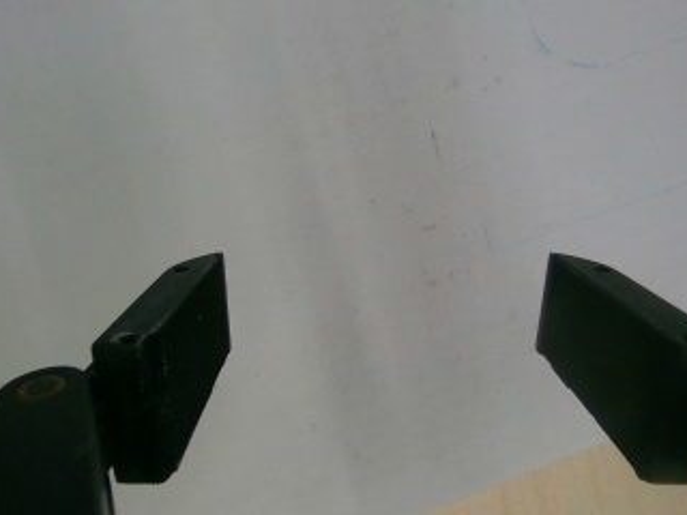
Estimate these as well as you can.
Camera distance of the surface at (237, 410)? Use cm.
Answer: 22.0 cm or so.
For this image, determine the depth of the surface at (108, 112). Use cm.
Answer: Around 20.2 cm.
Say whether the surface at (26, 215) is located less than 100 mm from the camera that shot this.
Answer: No
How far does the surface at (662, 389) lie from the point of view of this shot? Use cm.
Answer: Roughly 7.0 cm.
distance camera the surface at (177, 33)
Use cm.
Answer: I'd estimate 20.3 cm.
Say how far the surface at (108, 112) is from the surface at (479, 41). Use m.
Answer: Best guess: 0.174 m.
